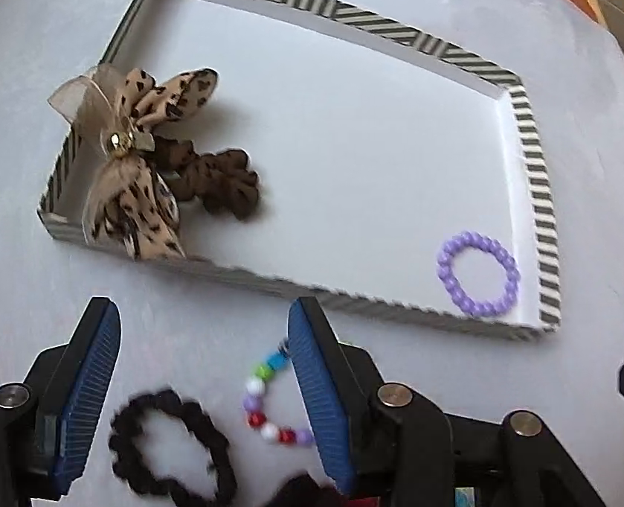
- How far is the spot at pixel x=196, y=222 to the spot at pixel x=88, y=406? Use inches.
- 7.3 inches
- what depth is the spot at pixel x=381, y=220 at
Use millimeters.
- That's 304 millimeters.
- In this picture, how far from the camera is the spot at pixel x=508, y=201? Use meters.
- 0.355 meters, roughly.
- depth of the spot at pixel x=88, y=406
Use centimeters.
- 8.3 centimeters.
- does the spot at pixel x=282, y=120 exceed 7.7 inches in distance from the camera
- Yes
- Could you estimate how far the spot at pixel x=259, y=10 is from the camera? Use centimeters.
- I'd say 32.8 centimeters.
